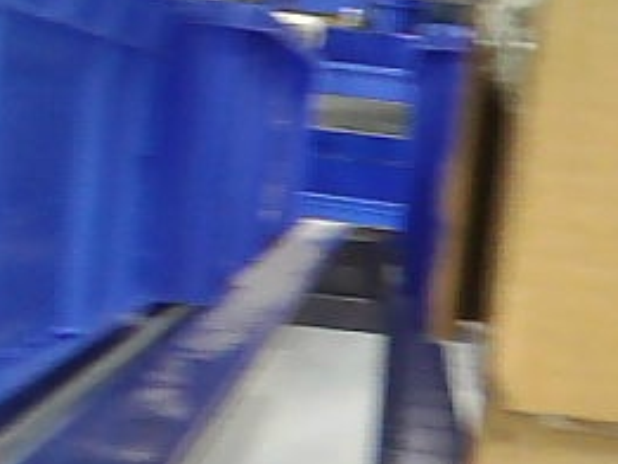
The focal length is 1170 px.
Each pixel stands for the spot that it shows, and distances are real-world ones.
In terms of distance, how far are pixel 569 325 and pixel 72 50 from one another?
226 millimetres

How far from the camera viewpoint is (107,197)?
1.777ft

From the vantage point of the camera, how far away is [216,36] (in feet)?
2.074

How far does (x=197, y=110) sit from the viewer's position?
0.632m

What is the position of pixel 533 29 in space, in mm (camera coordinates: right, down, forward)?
(62, -56, 327)

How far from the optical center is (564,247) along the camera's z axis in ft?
1.077

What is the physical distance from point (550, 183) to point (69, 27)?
0.677ft

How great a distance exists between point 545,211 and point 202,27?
340 millimetres

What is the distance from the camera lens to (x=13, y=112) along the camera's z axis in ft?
1.282

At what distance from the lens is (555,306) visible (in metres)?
0.330

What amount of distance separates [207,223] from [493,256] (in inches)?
11.65

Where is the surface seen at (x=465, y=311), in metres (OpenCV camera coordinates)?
(0.051, 0.026, 0.381)

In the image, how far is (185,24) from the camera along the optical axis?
62.8 cm

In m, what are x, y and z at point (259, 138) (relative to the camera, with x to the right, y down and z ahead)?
(-0.031, -0.058, 0.736)

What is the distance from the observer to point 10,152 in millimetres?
392

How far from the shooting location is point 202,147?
0.632m
